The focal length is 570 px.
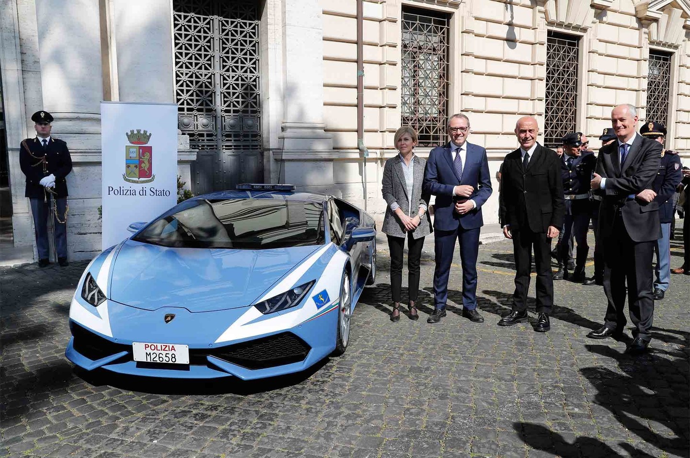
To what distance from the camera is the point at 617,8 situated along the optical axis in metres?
17.0

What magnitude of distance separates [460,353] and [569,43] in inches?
568

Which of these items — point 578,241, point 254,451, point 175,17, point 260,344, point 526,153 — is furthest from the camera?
point 175,17

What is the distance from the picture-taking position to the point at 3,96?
32.3 ft

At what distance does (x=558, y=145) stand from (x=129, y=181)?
1315 centimetres

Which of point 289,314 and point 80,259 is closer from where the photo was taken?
point 289,314

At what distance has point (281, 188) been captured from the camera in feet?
19.0

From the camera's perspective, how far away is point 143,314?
12.3 ft

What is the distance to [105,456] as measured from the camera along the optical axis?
3086mm

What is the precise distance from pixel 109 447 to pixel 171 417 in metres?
0.44

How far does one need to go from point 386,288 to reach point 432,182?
1.99 meters

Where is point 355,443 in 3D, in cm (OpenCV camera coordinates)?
(6, 121, 324)

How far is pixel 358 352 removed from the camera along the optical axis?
4.80m

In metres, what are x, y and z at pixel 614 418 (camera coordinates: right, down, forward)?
(1.67, 1.18, 3.55)

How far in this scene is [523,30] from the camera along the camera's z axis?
15.0 metres

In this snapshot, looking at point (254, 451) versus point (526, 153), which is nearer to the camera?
point (254, 451)

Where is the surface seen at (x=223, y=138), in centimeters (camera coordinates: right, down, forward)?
(-240, -178, 1130)

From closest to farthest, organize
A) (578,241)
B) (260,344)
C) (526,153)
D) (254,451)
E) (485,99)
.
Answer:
(254,451) < (260,344) < (526,153) < (578,241) < (485,99)

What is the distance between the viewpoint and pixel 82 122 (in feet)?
29.0

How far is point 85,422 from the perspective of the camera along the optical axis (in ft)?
11.5

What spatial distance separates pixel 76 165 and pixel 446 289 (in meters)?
6.08

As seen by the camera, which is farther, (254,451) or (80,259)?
(80,259)

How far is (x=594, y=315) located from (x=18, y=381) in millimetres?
5320
